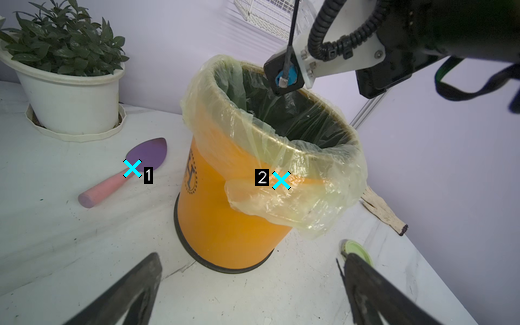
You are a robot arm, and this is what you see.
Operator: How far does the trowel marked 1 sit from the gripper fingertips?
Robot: 37.8 cm
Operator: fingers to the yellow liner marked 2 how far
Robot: 8.0 cm
